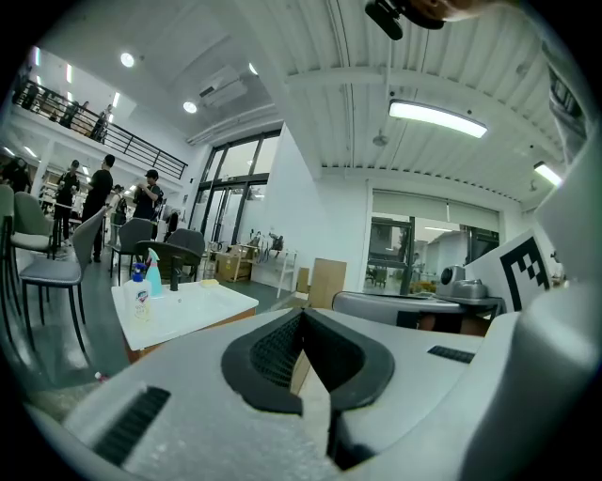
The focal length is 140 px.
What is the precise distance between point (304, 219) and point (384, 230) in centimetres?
164.7

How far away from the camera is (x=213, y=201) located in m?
4.20

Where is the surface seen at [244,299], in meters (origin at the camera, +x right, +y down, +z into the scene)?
(-0.310, 0.340, 0.713)

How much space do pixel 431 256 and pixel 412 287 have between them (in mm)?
777

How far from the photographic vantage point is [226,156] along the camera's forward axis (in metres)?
4.48

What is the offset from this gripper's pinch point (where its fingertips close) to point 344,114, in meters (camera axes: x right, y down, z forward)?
(0.563, -1.657, 1.344)

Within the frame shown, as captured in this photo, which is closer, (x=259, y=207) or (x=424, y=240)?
(x=424, y=240)

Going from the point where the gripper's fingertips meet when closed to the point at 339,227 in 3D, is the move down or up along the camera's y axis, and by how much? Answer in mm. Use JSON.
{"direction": "up", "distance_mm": 239}

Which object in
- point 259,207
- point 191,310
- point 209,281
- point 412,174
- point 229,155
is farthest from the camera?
point 229,155

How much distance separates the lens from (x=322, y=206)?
2818 millimetres

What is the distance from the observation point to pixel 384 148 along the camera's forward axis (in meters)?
1.90

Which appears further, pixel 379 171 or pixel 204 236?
pixel 204 236

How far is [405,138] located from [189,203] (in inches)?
242.28

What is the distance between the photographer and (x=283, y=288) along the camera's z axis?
257.2 cm

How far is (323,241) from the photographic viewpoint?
2.71 metres

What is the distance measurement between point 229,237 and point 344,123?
375.4cm

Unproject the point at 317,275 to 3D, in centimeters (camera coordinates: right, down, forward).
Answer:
(31.7, 72.6, 261.9)

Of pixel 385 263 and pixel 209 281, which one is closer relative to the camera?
pixel 209 281

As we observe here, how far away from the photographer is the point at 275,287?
2.66 meters

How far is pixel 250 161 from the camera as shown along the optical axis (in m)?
4.00

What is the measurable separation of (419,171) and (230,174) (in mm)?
5103

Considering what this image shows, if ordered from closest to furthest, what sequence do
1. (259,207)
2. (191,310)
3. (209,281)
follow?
(191,310), (209,281), (259,207)

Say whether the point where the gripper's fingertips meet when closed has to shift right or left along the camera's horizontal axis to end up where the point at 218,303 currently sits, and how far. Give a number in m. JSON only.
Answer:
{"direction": "left", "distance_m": 0.407}

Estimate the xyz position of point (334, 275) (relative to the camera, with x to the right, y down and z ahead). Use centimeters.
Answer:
(61.9, 70.7, 252.3)

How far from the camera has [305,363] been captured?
1008 mm

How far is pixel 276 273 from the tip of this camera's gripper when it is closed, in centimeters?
271.4

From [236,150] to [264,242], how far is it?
4.14m
